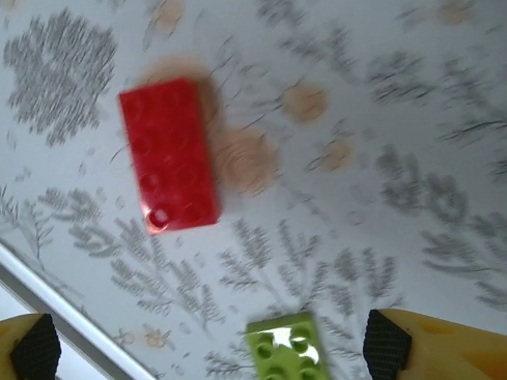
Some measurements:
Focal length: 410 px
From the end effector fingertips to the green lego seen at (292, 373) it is 0.12 meters.
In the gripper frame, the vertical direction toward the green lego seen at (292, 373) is down.
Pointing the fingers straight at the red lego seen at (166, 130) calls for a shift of 0.02 meters to the left and 0.02 meters up.
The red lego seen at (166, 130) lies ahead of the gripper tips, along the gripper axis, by 0.09 meters.
